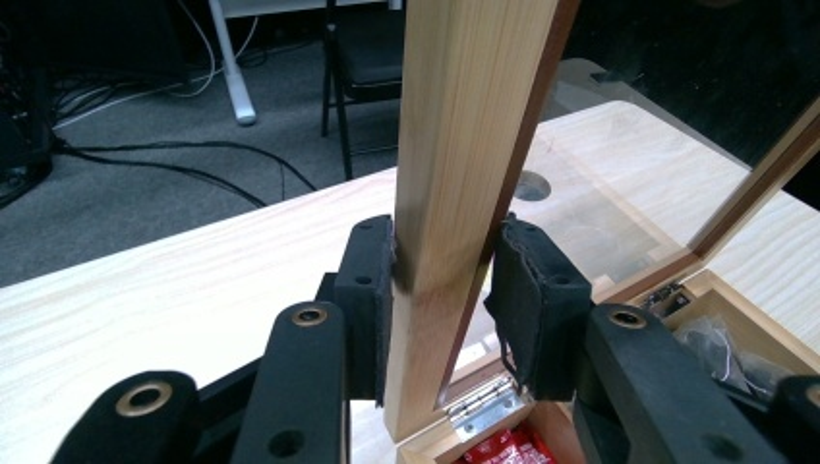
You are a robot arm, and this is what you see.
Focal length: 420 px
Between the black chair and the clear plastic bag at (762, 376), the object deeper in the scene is the black chair.
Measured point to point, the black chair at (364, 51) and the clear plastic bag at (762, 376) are 107.4 cm apart.
